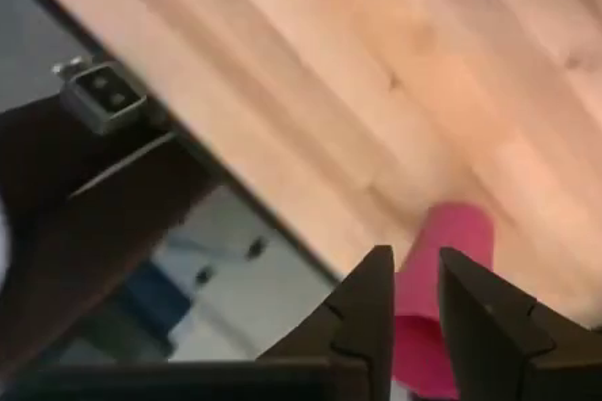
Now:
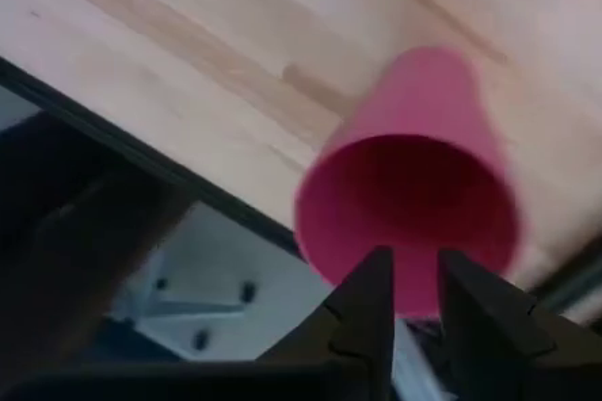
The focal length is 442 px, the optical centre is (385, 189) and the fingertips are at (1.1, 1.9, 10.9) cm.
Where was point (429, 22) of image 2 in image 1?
[467, 184]
